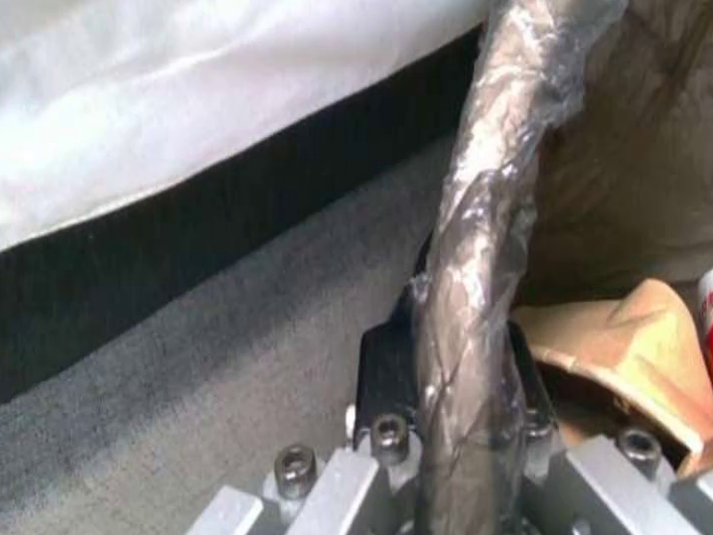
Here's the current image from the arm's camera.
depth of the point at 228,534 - 8.3 cm
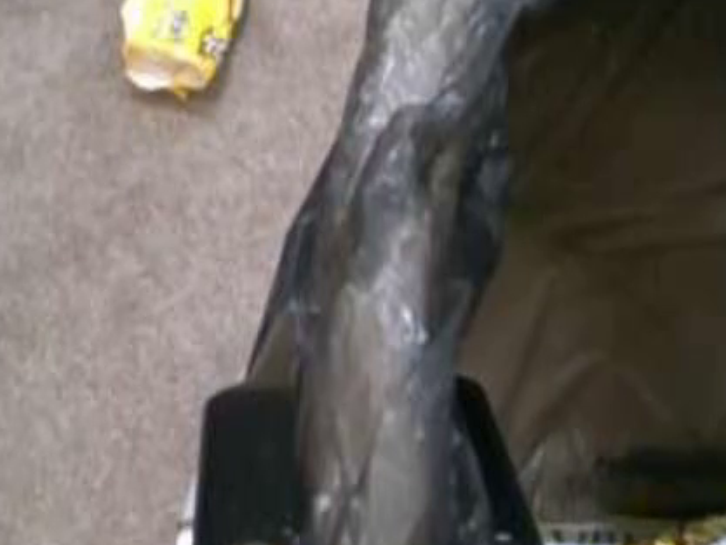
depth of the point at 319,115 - 59.8 cm
